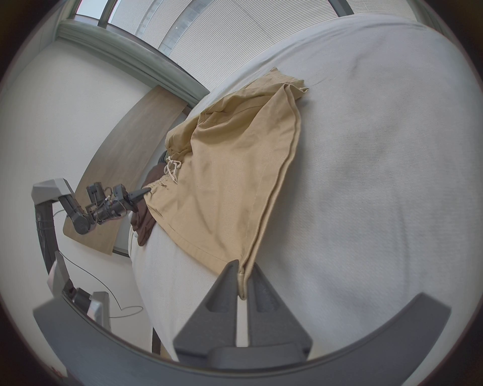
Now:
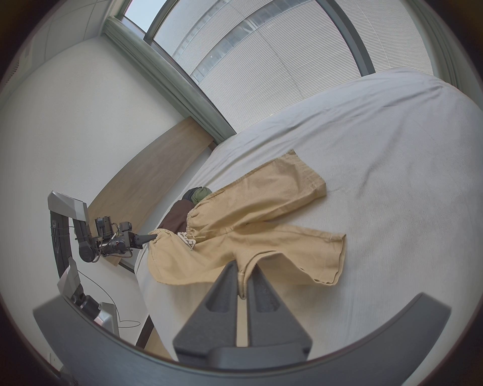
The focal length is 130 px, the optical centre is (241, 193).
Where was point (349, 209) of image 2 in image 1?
[343, 91]
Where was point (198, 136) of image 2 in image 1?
[170, 103]
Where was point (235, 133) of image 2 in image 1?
[209, 92]
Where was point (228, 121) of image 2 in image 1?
[200, 81]
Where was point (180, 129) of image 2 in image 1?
[149, 100]
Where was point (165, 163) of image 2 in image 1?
[139, 137]
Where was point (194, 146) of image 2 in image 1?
[167, 114]
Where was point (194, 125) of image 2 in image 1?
[164, 92]
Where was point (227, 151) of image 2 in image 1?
[201, 108]
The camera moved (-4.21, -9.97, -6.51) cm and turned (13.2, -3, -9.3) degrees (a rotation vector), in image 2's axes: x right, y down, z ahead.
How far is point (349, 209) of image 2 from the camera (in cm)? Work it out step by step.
Same point in image 1: (343, 91)
Lens distortion: too large to triangulate
Estimated depth ≈ 18.1 cm
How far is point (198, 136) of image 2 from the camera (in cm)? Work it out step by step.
Same point in image 1: (170, 103)
Lens distortion: too large to triangulate
Estimated depth ≈ 131.4 cm
